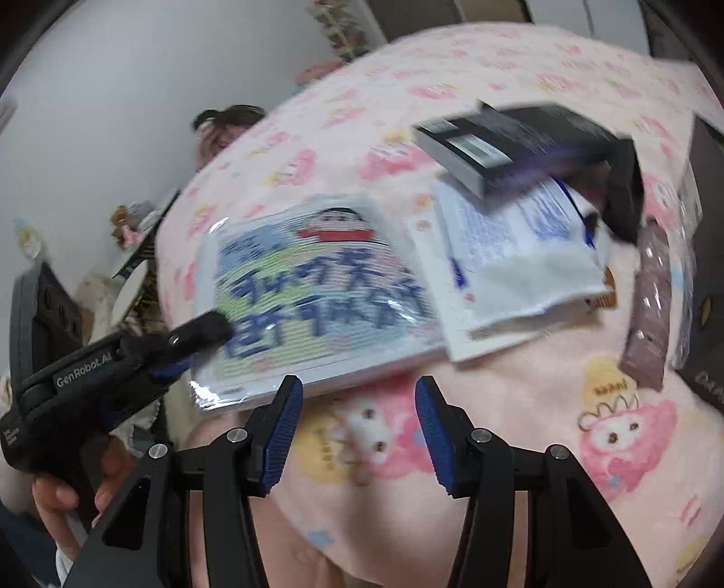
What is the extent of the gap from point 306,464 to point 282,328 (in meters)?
0.09

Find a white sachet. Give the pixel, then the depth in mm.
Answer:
[516, 254], 132 mm

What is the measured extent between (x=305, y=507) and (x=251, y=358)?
10.2 cm

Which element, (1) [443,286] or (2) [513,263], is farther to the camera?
(1) [443,286]

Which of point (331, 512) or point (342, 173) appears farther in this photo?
point (342, 173)

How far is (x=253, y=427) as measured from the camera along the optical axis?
0.270 feet

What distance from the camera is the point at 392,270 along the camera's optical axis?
16.9cm

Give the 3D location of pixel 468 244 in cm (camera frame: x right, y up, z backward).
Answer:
(6.5, 3.9, -15.4)

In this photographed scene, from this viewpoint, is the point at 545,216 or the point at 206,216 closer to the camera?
the point at 545,216

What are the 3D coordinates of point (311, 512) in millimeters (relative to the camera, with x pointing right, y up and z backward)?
(-29, -127, -140)

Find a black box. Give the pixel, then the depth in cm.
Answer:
(511,140), 14.6 cm

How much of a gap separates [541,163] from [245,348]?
0.732ft

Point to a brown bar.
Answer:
(650,308)

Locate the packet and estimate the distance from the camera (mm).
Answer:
(311, 289), 159 mm

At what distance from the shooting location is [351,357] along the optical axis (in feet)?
0.46

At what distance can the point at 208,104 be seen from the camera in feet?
4.00

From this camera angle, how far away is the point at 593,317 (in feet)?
0.40

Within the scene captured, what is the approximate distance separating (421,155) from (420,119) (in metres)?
0.09

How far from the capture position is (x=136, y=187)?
1.16 m

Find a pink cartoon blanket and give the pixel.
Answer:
(497,429)

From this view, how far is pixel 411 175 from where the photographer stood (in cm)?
23.8

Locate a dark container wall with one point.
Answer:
[706, 317]

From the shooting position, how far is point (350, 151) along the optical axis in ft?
0.98
